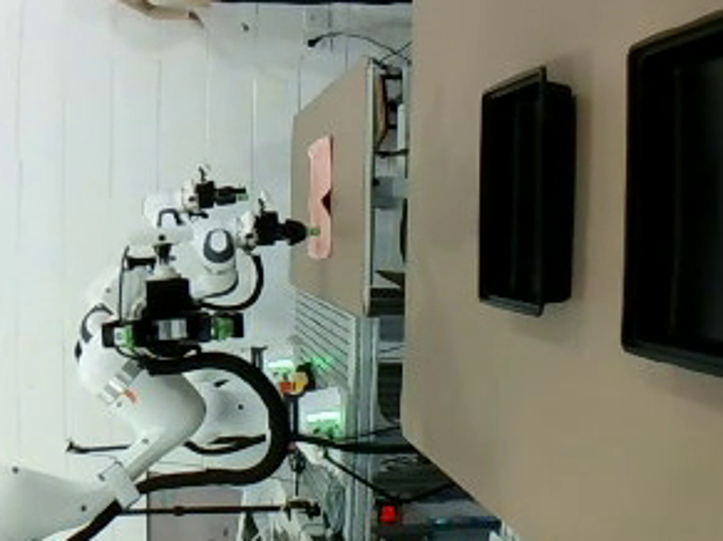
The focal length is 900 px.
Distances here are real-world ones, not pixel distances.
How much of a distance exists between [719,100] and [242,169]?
3131 millimetres

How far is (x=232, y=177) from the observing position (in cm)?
350.6

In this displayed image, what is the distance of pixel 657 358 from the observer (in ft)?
1.636

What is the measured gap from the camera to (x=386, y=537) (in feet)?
7.063

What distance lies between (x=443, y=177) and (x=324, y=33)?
2798 millimetres

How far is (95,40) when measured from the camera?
3.332 meters

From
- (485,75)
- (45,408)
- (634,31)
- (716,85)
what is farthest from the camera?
(45,408)

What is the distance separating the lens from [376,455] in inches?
80.50

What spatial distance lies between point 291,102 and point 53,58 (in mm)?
974

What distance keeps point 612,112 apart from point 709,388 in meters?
0.218

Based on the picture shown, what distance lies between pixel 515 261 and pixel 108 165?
9.333 feet

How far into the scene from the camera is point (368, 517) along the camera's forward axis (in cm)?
207.6

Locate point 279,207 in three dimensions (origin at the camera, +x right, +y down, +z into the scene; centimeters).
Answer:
(-32.6, -25.6, 355.4)

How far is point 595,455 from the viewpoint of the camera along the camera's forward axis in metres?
0.623

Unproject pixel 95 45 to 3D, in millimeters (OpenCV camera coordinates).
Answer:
(-1029, -903, 3333)

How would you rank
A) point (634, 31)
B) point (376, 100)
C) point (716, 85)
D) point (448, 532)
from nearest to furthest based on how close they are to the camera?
point (716, 85), point (634, 31), point (376, 100), point (448, 532)

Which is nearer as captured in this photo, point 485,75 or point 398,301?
point 485,75

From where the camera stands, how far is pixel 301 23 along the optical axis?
11.872 feet

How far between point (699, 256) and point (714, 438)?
0.347 feet

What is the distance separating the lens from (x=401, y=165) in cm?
208.4

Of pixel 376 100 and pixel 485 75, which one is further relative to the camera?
pixel 376 100

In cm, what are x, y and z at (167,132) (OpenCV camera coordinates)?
(-75.4, -55.2, 342.6)

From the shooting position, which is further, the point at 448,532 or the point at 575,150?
the point at 448,532
